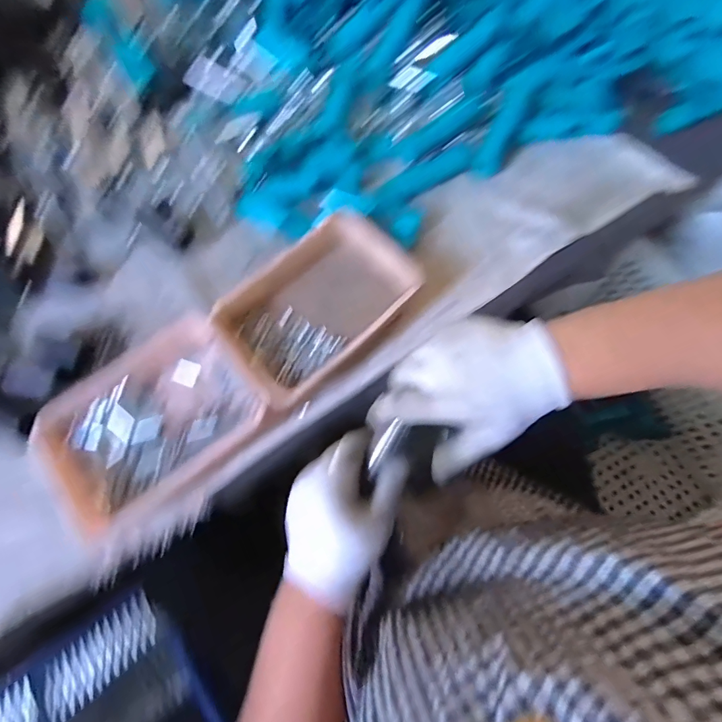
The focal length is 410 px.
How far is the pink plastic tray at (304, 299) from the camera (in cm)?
44.6
